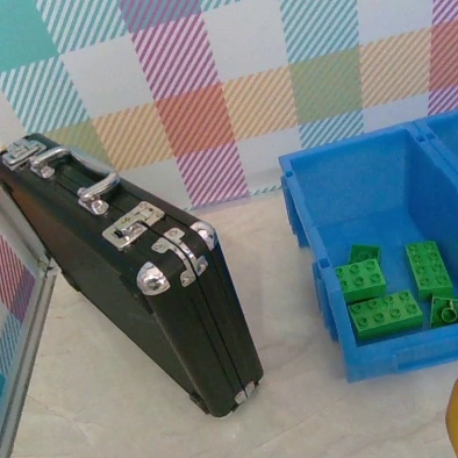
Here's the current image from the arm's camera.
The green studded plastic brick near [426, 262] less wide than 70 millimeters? Yes
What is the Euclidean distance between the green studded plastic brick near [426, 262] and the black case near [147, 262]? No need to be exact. 319 millimeters
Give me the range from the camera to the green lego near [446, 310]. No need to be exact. 433 millimeters
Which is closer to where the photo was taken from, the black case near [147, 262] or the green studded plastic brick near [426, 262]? The black case
